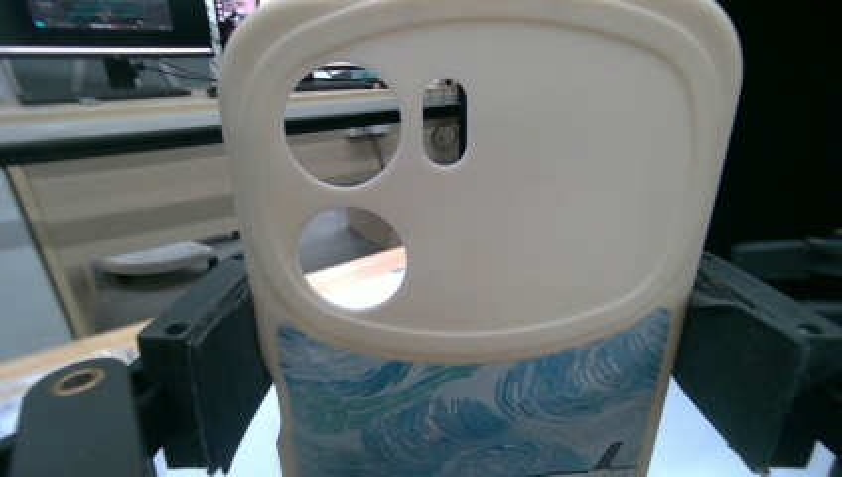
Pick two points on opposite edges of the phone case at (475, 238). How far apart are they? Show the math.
True size ≈ 7.4 cm
Endpoints: (243, 238), (703, 238)
Apparent size = 703 - 243 = 460 px
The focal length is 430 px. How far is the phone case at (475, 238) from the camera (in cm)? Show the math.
Depth = focal length * true size / apparent size = 430 * 7.4 / 460 = 6.9 cm
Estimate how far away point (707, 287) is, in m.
0.07
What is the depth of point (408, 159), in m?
0.06
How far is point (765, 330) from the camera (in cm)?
6.2
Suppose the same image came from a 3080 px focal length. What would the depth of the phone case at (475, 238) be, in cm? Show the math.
Depth = focal length * true size / apparent size = 3080 * 7.4 / 460 = 49.5 cm
